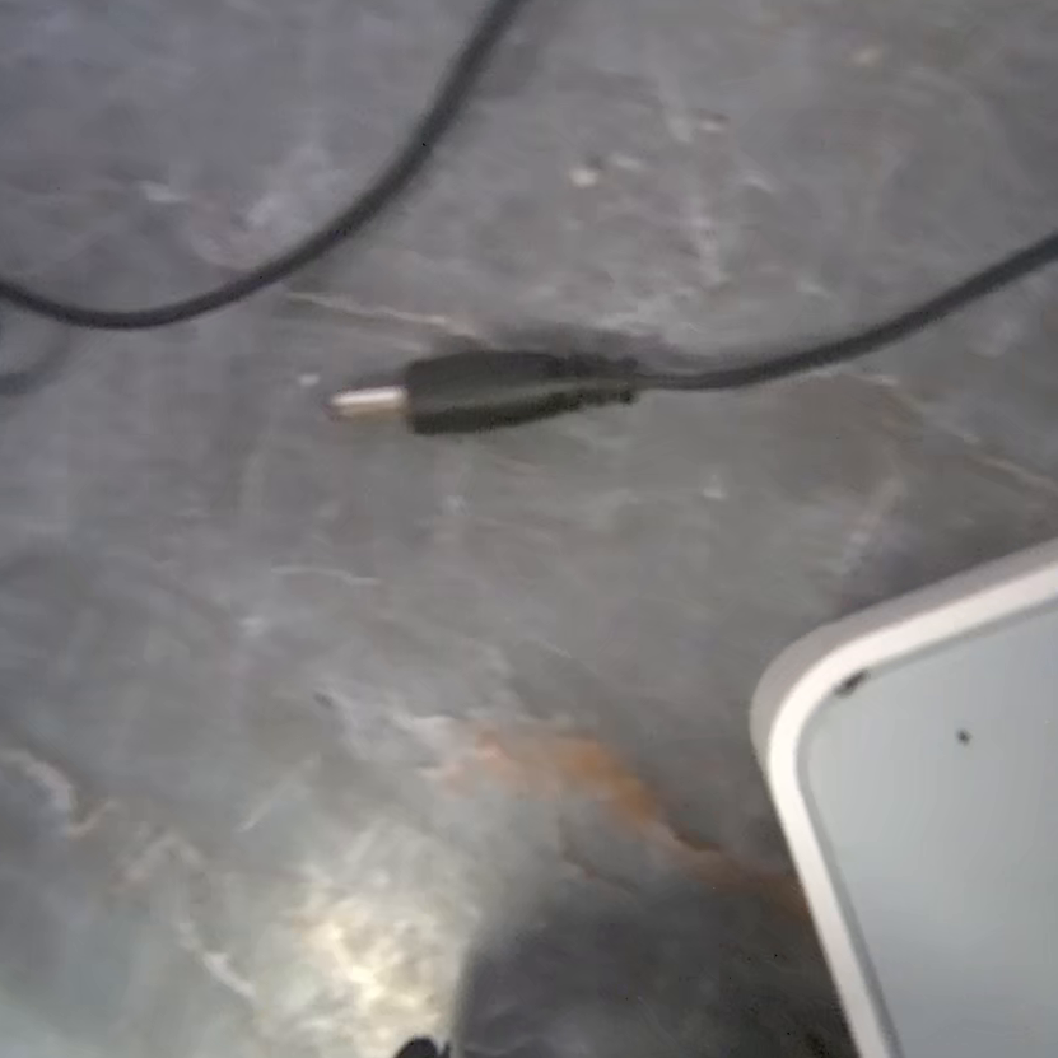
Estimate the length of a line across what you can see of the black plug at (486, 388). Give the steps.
Actual size ≈ 3.7 cm
Edges: (330, 406), (637, 372)
Size in pixels = √((637 − 330)² + (406 − 372)²) = 309 px
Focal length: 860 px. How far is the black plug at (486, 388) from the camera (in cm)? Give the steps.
Distance from the camera = focal length × actual size ÷ size in pixels = 860 × 3.7 ÷ 309 = 10.3 cm
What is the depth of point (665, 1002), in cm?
10.0
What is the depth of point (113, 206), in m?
0.105
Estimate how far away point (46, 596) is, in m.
0.106
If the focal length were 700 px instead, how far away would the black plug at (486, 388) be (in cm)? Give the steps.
Distance from the camera = focal length × actual size ÷ size in pixels = 700 × 3.7 ÷ 309 = 8.4 cm
